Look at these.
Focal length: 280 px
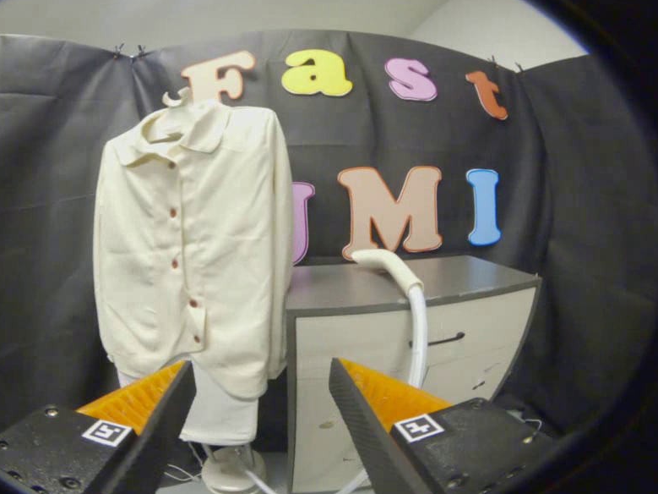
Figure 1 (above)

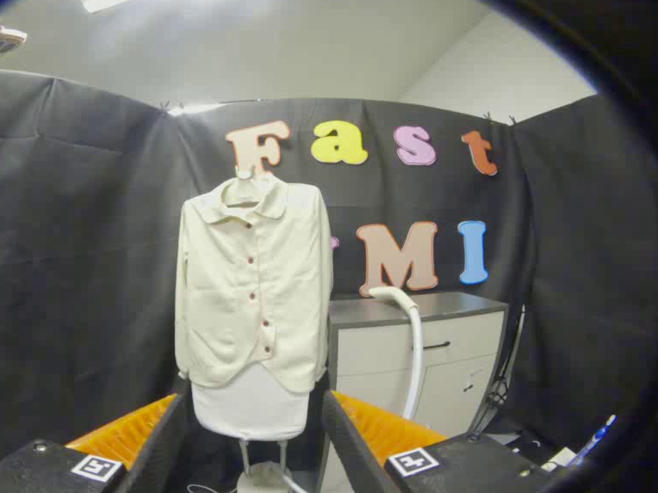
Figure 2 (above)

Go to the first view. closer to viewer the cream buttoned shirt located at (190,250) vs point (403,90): the cream buttoned shirt located at (190,250)
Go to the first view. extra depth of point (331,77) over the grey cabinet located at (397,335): 33.5 centimetres
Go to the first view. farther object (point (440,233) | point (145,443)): point (440,233)
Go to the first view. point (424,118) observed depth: 85.3 centimetres
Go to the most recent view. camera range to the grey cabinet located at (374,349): 68.7 centimetres
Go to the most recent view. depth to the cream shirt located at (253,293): 68.9 centimetres
